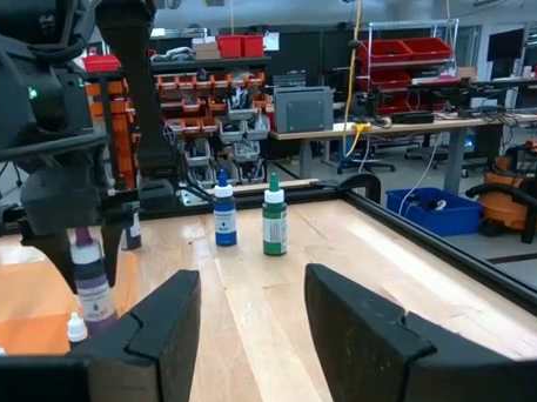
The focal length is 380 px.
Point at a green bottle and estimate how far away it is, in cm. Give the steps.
Pixel: (274, 206)
Endpoints: (273, 173), (275, 255)
Apparent size = √((275 − 273)² + (255 − 173)²) = 82 px
True size ≈ 11.8 cm
Distance from the camera = focal length × true size / apparent size = 380 × 11.8 / 82 = 54.7 cm
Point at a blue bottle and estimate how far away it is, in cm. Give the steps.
Pixel: (223, 205)
Endpoints: (223, 169), (226, 246)
Apparent size = √((226 − 223)² + (246 − 169)²) = 77 px
True size ≈ 11.8 cm
Distance from the camera = focal length × true size / apparent size = 380 × 11.8 / 77 = 58.2 cm
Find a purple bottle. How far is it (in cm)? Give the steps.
Pixel: (91, 280)
Endpoints: (75, 283), (106, 276)
Apparent size = √((106 − 75)² + (283 − 276)²) = 32 px
True size ≈ 2.7 cm
Distance from the camera = focal length × true size / apparent size = 380 × 2.7 / 32 = 32.1 cm
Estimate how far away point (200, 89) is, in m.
2.153
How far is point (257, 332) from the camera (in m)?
0.385
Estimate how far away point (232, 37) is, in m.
2.087
